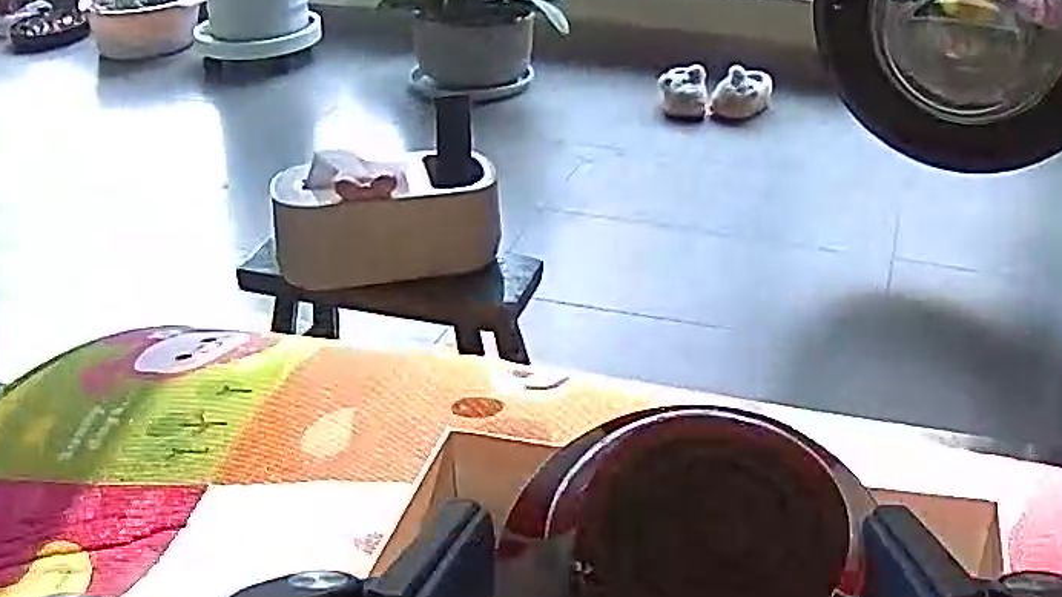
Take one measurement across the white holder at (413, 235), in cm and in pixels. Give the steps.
Real size: about 23.6 cm
Edge pixels: (274, 232), (500, 209)
Apparent size = sqrt((500 - 274)^2 + (232 - 209)^2) = 227 px
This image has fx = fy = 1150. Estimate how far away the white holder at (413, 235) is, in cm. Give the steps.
Distance from the camera = focal length * real size / apparent size = 1150 * 23.6 / 227 = 119.6 cm
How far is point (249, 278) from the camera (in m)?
1.201
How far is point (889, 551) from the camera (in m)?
0.113
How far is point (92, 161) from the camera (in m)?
2.028
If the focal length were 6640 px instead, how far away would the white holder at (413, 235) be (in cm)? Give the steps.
Distance from the camera = focal length * real size / apparent size = 6640 * 23.6 / 227 = 690.3 cm
